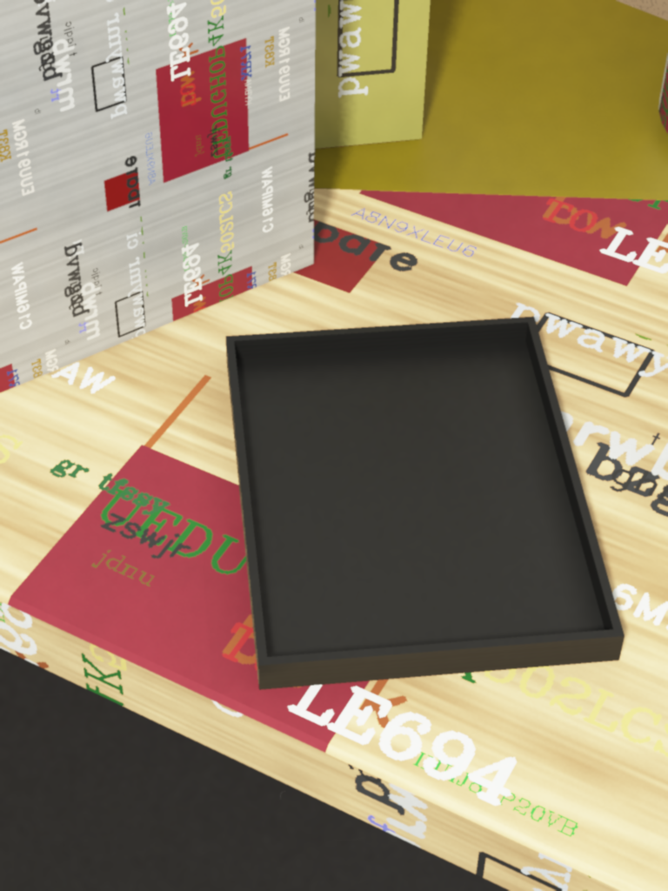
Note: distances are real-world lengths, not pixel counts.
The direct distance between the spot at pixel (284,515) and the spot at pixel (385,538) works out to 0.033 m.
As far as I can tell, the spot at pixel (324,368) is 0.603 m from the camera.
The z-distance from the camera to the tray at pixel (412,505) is 0.559 m.
